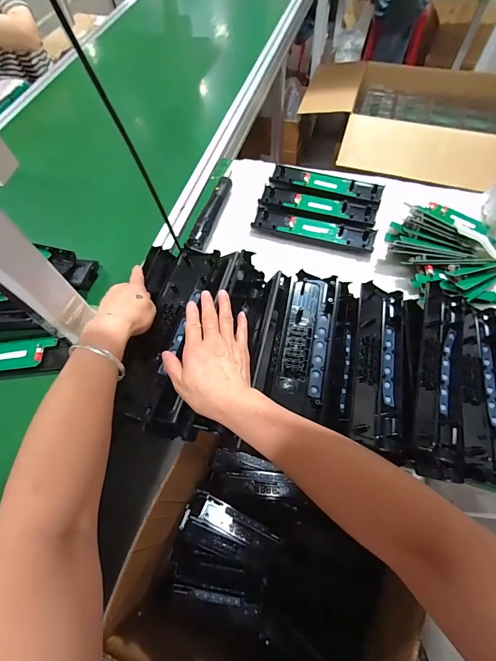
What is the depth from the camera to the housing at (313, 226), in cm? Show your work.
Opposite edges: (254, 217), (373, 243)
Physical size parallel to the image plane ~ 24.7 cm
Size in pixels = sqrt((373 - 254)**2 + (243 - 217)**2) = 122 px
Focal length ~ 320 px
Distance = focal length * physical size / size in pixels = 320 * 24.7 / 122 = 64.8 cm
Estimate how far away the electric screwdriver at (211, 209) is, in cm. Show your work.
Opposite edges: (227, 177), (193, 249)
Physical size parallel to the image plane ~ 16.8 cm
Size in pixels = sqrt((227 - 193)**2 + (249 - 177)**2) = 80 px
Distance = focal length * physical size / size in pixels = 320 * 16.8 / 80 = 67.2 cm
